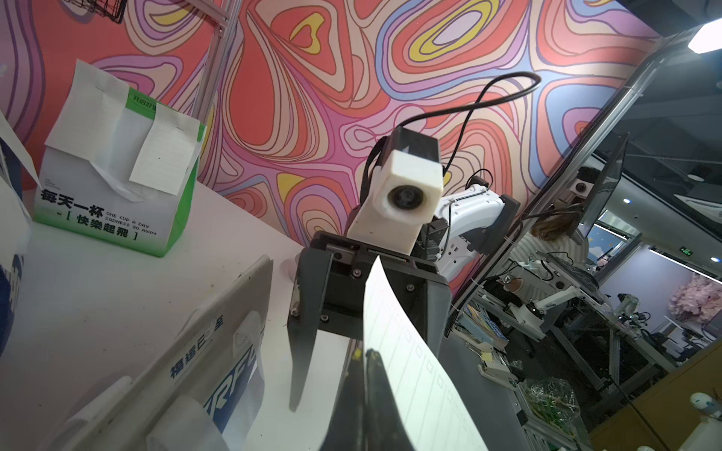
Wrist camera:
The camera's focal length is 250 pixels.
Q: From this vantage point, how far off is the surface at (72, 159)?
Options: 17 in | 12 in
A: 17 in
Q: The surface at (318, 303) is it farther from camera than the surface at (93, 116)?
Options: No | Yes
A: No
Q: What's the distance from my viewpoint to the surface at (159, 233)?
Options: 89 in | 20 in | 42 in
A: 20 in
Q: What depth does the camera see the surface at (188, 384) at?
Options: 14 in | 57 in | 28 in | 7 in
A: 7 in
